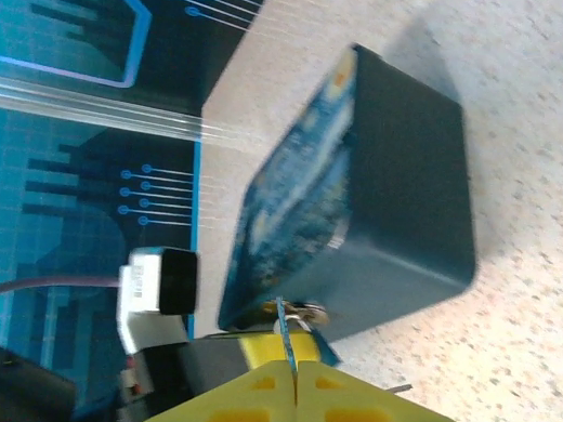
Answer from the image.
A straight line from the tiny pale metal padlock at pixel <310, 314> to the surface at <424, 383> would be 8.8 centimetres long.
The tiny pale metal padlock at pixel <310, 314> appears at a camera distance of 23.5 centimetres.
The surface at <509, 84> is at a depth of 22.4 centimetres.
Relative to the camera, the surface at <424, 383> sits at a depth of 25.2 centimetres.
In this photo, of the surface at <118, 228> and the surface at <406, 91>, the more distant one is the surface at <118, 228>.
Of the surface at <78, 62> and the surface at <506, 113>, nearest the camera position is the surface at <506, 113>.
